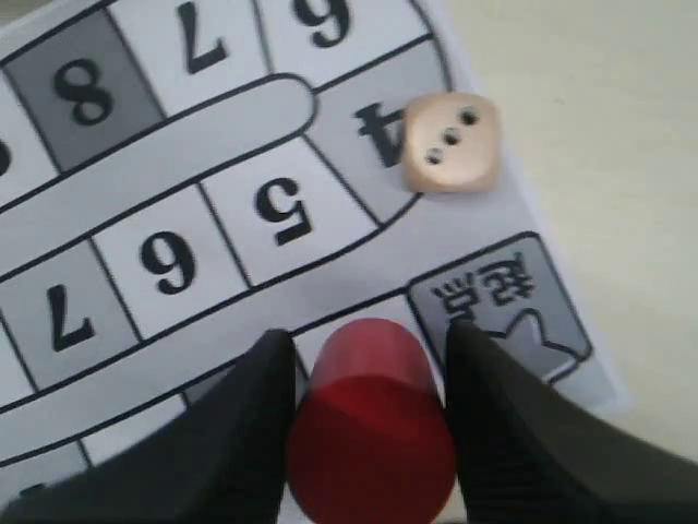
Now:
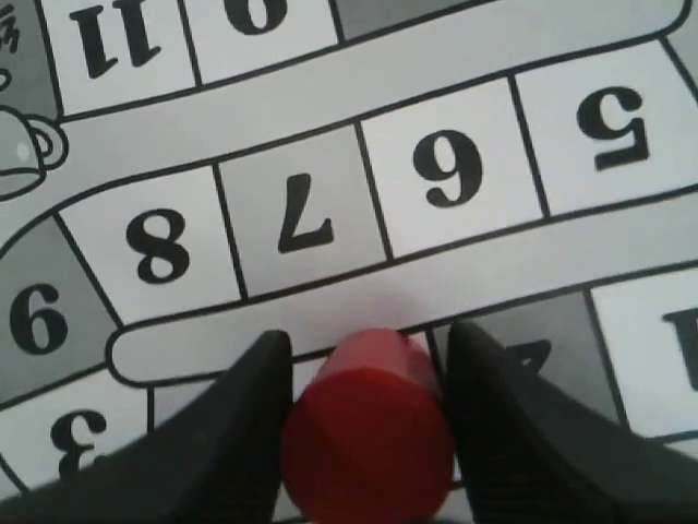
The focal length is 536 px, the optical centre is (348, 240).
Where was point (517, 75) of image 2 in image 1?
[202, 181]
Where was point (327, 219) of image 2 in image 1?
[86, 319]
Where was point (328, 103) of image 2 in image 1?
[64, 226]
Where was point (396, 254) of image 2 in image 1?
[145, 337]
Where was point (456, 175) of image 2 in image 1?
[177, 266]
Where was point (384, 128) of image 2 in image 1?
[112, 238]
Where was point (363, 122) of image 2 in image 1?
[94, 236]
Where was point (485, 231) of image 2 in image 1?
[206, 306]
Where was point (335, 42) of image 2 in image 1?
[56, 174]
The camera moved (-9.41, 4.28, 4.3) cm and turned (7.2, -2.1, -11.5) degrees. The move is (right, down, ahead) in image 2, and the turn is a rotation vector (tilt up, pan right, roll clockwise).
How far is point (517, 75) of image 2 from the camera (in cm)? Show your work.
In image 1: (202, 181)
Lens distortion: small
Without the rotation = (202, 181) rotated by (-7.2, 2.1, 11.5) degrees = (232, 223)
Disparity in x = 232 - 517 = -285 px
Pixels from centre = 232 - 348 = -116 px
Depth = (focal length * move right - pixels from centre * move ahead) / disparity = (536 * (-9.41) - (-116) * 4.3) / (-285) = (-5043.76 - (-498.8)) / (-285) = -4544.96 / (-285) = 15.9 cm
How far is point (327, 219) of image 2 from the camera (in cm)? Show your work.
In image 1: (86, 319)
Lens distortion: small
Without the rotation = (86, 319) rotated by (-7.2, 2.1, 11.5) degrees = (88, 334)
Disparity in x = 88 - 327 = -239 px
Pixels from centre = 88 - 348 = -260 px
Depth = (focal length * move right - pixels from centre * move ahead) / disparity = (536 * (-9.41) - (-260) * 4.3) / (-239) = (-5043.76 - (-1118)) / (-239) = -3925.76 / (-239) = 16.4 cm
